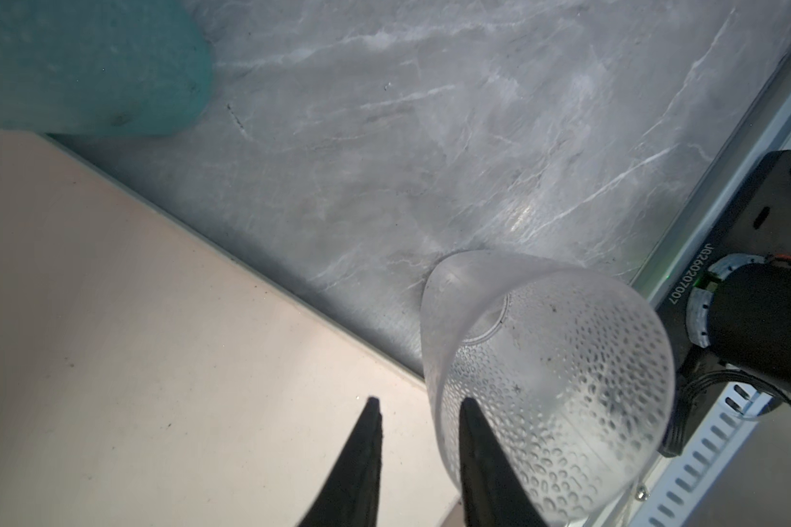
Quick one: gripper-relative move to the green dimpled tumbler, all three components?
8.7 cm left, 8.9 cm up, 3.8 cm forward
